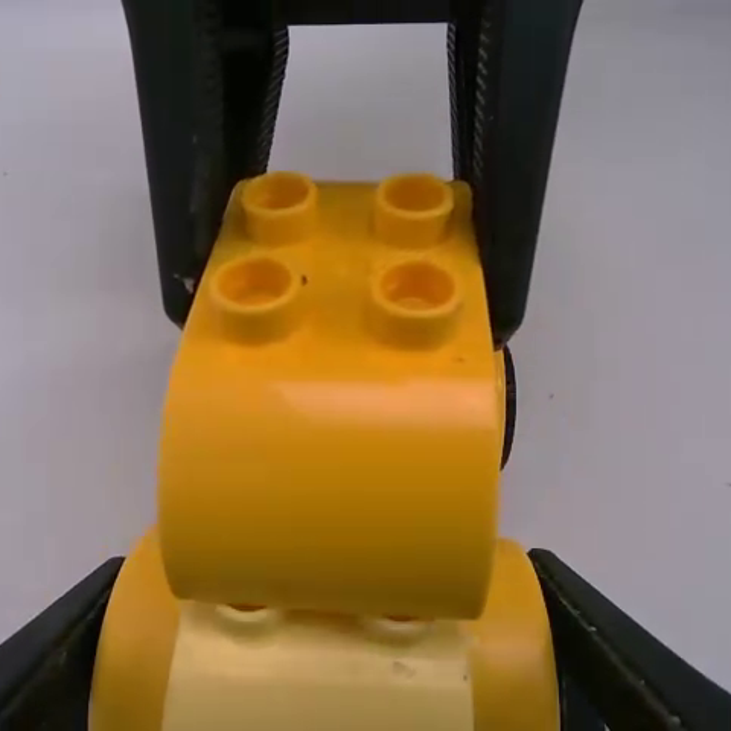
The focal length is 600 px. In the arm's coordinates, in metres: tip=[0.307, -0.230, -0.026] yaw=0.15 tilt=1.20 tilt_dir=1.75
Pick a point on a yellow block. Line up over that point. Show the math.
Yellow block: pixel (331, 450)
Where the gripper would land: (331, 587)
Error right in the image ≈ 0.003 m
Error up in the image ≈ -0.003 m
Image right, in the arm's axes = (cos(yaw), sin(yaw)) = (cos(0.15), sin(0.15)) = (0.989, 0.149)
Image up, in the arm's axes = (-sin(yaw), cos(yaw)) = (-0.149, 0.989)
Move = error right · image right + error up · image up = 0.003 · (0.989, 0.149) + (-0.003) · (-0.149, 0.989) = (0.003, -0.003) m
Goal = tip + move = (0.307, -0.230) + (0.003, -0.003) = (0.310, -0.233) m
Length of the move = √(0.003² + (-0.003)²) = 0.004 m
Lined up already (within 0.02 m)? 0.004 < 0.02, so yes
